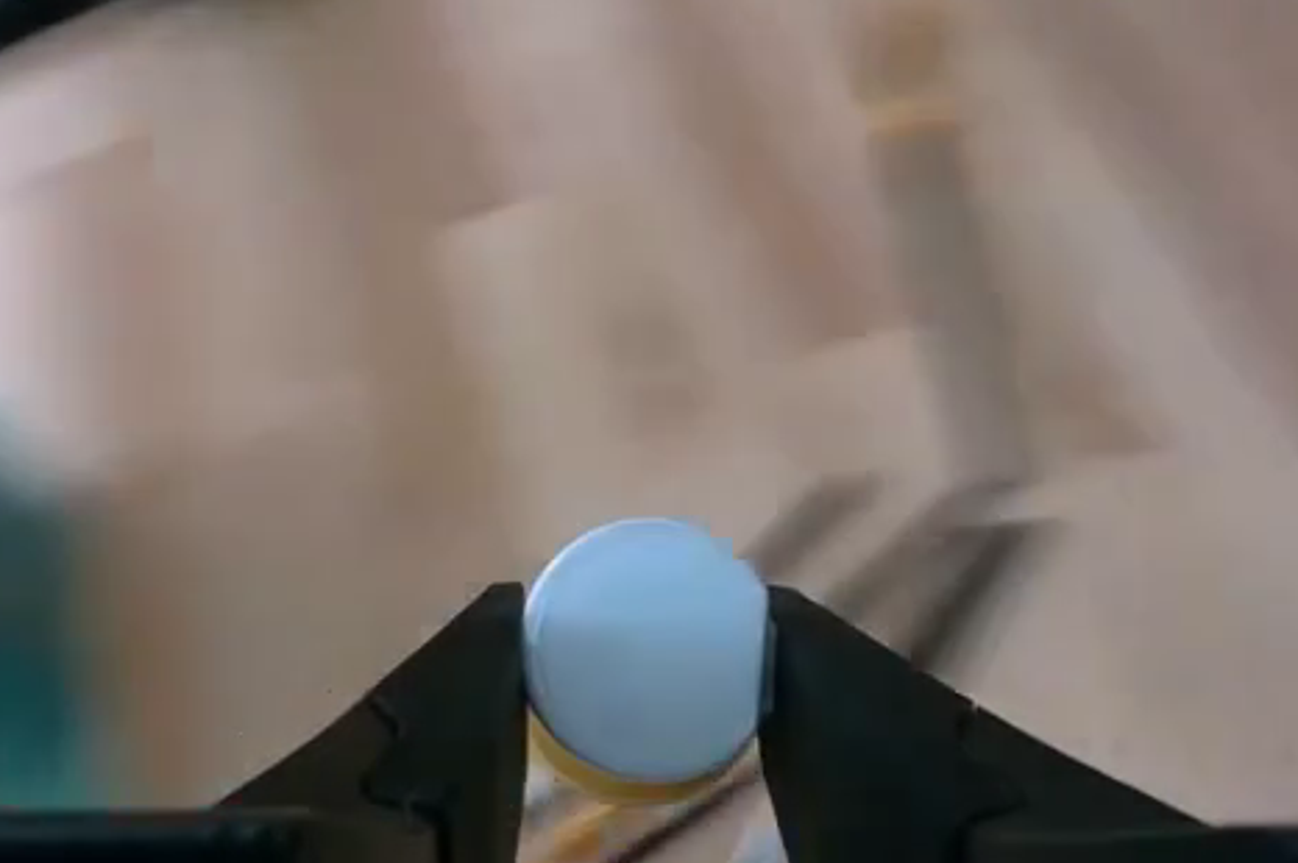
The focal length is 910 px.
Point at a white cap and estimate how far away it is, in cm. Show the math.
Pixel: (644, 611)
Opposite edges: (646, 519), (646, 780)
Span in the image = 780 − 519 = 261 px
Actual span ≈ 2.8 cm
Depth = focal length × actual span / span in the image = 910 × 2.8 / 261 = 9.8 cm
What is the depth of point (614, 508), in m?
0.296
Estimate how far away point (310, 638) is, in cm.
30.5
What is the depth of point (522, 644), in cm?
9.5
